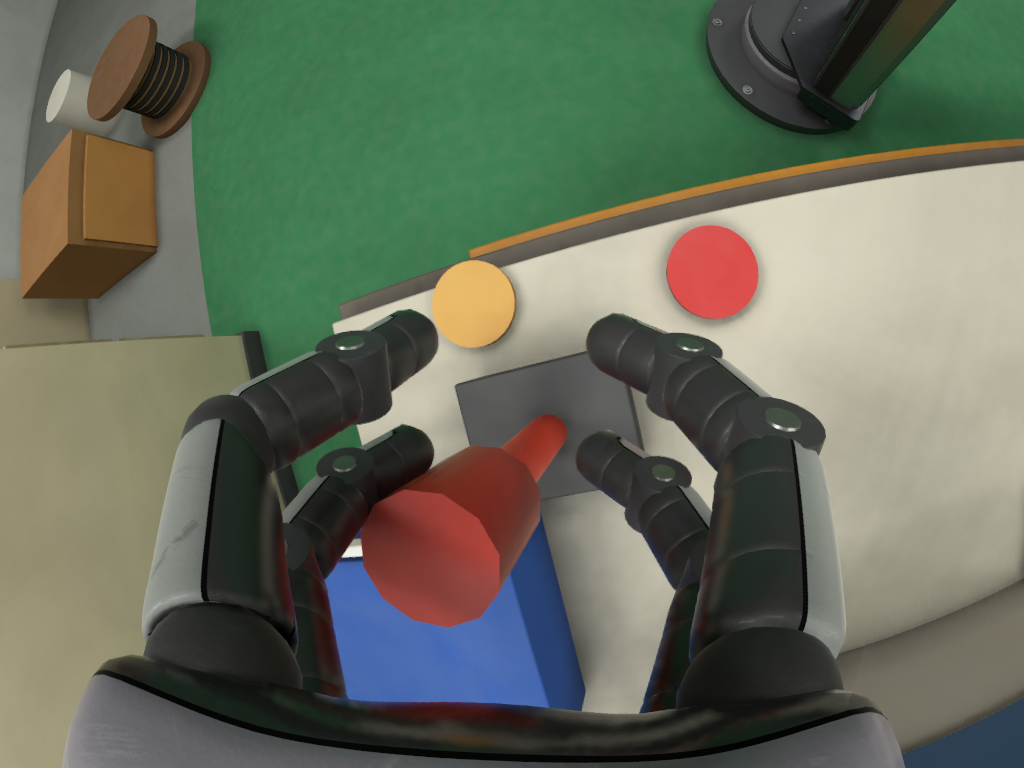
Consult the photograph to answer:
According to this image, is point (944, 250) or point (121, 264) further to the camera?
point (121, 264)

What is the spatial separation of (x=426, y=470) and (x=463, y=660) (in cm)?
19.3

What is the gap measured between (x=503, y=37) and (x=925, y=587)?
1444 millimetres

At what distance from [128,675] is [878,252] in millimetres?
384

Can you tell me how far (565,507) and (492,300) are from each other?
0.152 metres

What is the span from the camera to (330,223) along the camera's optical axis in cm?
130.1

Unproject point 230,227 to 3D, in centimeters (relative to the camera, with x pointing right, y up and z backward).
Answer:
(-94.4, 52.5, -140.5)

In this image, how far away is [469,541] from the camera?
0.115 metres

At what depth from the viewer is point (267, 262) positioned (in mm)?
1373

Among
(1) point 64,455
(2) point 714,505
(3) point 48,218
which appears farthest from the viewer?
(3) point 48,218

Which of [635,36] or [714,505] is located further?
[635,36]

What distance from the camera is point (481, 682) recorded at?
26.8 cm

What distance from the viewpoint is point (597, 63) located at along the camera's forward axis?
3.504ft

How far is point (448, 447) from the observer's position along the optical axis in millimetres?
353

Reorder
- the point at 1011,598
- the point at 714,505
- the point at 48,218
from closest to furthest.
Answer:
1. the point at 714,505
2. the point at 1011,598
3. the point at 48,218

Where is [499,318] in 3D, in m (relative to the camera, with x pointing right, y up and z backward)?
(-0.008, 0.044, -0.328)

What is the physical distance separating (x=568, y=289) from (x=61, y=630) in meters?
1.107

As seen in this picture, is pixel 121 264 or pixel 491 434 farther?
pixel 121 264

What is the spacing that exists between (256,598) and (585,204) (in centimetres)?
118.6

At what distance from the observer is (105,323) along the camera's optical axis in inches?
65.73

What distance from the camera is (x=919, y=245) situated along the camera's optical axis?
251 millimetres

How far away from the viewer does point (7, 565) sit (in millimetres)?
520

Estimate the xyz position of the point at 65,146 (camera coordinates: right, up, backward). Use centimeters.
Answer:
(-164.5, 87.5, -112.1)
